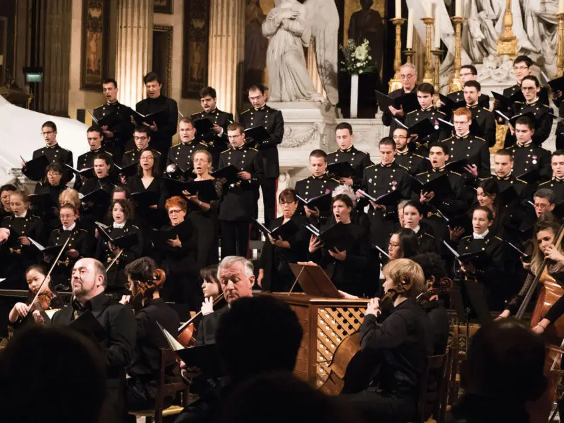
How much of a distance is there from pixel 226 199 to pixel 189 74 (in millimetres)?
9035

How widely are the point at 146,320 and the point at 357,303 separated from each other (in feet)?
4.28

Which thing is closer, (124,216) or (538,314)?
(538,314)

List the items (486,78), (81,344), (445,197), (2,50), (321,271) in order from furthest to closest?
(2,50) > (486,78) > (445,197) > (321,271) > (81,344)

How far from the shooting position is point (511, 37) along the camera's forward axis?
1214 centimetres

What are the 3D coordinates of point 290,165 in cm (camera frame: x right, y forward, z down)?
(9, 1250, -49)

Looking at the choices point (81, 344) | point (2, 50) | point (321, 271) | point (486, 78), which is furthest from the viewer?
point (2, 50)

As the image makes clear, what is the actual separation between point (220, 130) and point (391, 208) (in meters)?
1.73

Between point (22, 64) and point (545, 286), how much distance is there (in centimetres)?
1094

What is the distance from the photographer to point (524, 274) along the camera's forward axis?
7.92 m

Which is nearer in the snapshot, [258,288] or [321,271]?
[321,271]

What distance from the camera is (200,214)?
9.09 metres

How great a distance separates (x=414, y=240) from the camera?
726 centimetres

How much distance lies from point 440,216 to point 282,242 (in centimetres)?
115

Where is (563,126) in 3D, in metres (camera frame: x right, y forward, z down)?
(2.08, 8.78, -0.63)

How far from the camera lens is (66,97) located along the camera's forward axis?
1641cm

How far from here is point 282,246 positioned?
28.1 ft

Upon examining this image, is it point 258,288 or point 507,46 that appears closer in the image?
point 258,288

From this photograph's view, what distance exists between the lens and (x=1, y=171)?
11.6 meters

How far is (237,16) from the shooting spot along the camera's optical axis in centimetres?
1723

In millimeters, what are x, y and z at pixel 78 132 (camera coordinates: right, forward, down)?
(-2187, 12655, -843)

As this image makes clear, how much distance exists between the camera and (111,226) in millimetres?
8693

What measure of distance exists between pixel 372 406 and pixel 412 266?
0.68 metres
